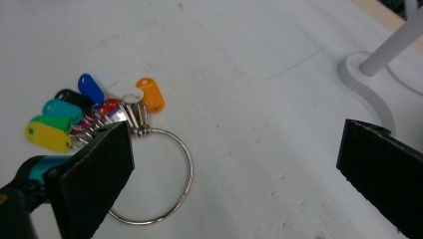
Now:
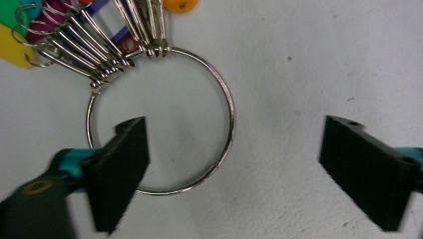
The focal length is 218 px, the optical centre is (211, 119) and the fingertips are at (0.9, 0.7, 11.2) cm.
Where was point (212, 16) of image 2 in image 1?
[173, 111]
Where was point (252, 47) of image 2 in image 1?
[196, 123]
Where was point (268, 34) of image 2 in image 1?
[203, 116]
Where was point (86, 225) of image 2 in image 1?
out of view
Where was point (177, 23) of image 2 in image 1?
[153, 117]
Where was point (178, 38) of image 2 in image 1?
[154, 124]
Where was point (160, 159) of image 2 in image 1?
[146, 198]
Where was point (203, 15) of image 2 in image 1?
[167, 112]
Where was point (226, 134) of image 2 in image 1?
[188, 172]
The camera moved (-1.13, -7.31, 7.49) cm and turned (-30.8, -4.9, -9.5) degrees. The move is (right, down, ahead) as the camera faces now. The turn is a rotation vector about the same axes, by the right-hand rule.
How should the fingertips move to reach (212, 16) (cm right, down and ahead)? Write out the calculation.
In image 1: (173, 111)
Lens distortion: small
With the camera's turn undone = (173, 111) rotated by (30.8, 4.9, 9.5) degrees = (200, -27)
Shift in y = -27 - 16 = -43 px
Pixels from centre = -27 - 119 = -146 px
Depth = (focal length * move down - pixels from centre * move ahead) / shift = (218 * (-7.31) - (-146) * 7.49) / (-43) = (-1593.58 - (-1093.54)) / (-43) = -500.04 / (-43) = 11.6 cm
Right of the camera = (x - centre x) * depth / focal length = (212 - 211) * 11.6 / 218 = 0.1 cm
Down from the camera = (y - centre y) * depth / focal length = (16 - 119) * 11.6 / 218 = -5.5 cm
Offset = (right, down, depth) - fingertips = (0.1, -5.5, 11.6) - (0.9, 0.7, 11.2) = (-0.8, -6.2, 0.4) cm
Between the fingers? no
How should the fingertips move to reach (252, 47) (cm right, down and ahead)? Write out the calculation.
In image 1: (196, 123)
Lens distortion: small
With the camera's turn undone = (196, 123) rotated by (30.8, 4.9, 9.5) degrees = (225, -6)
Shift in y = -6 - 47 = -53 px
Pixels from centre = -6 - 119 = -125 px
Depth = (focal length * move down - pixels from centre * move ahead) / shift = (218 * (-7.31) - (-125) * 7.49) / (-53) = (-1593.58 - (-936.25)) / (-53) = -657.33 / (-53) = 12.4 cm
Right of the camera = (x - centre x) * depth / focal length = (252 - 211) * 12.4 / 218 = 2.3 cm
Down from the camera = (y - centre y) * depth / focal length = (47 - 119) * 12.4 / 218 = -4.1 cm
Offset = (right, down, depth) - fingertips = (2.3, -4.1, 12.4) - (0.9, 0.7, 11.2) = (1.4, -4.8, 1.2) cm
Between the fingers? no
